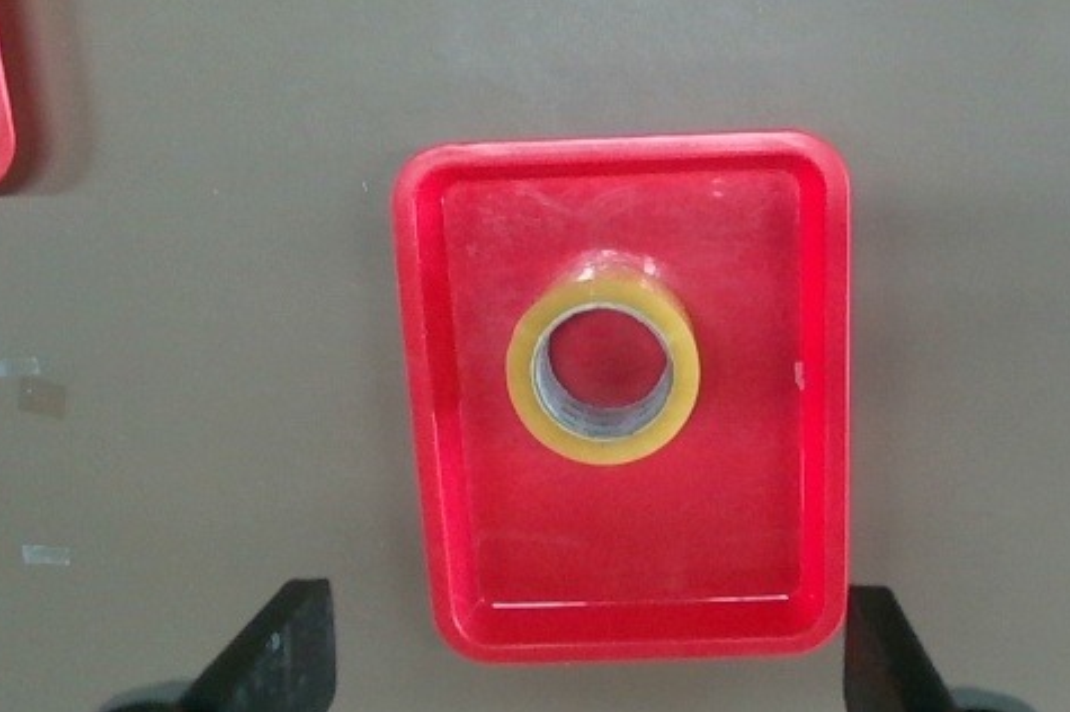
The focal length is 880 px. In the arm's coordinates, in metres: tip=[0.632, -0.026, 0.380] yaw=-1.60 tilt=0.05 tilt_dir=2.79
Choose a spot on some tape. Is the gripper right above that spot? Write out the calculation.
Tape: pixel (593, 433)
Going straight down, the gripper lands at: (642, 294)
Error right in the picture ≈ -0.030 m
Error up in the picture ≈ -0.087 m
Picture right, in the arm's axes = (cos(yaw), sin(yaw)) = (cos(-1.60), sin(-1.60)) = (-0.029, -1.000)
Picture up, in the arm's axes = (-sin(yaw), cos(yaw)) = (1.000, -0.029)
Move = error right * picture right + error up * picture up = -0.030 * (-0.029, -1.000) + (-0.087) * (1.000, -0.029) = (-0.086, 0.033) m
Target = tip + move = (0.632, -0.026) + (-0.086, 0.033) = (0.546, 0.007) m
Distance to move = sqrt((-0.086)^2 + 0.033^2) = 0.092 m
Lined up (within 0.02 m)? 0.092 >= 0.02, so no
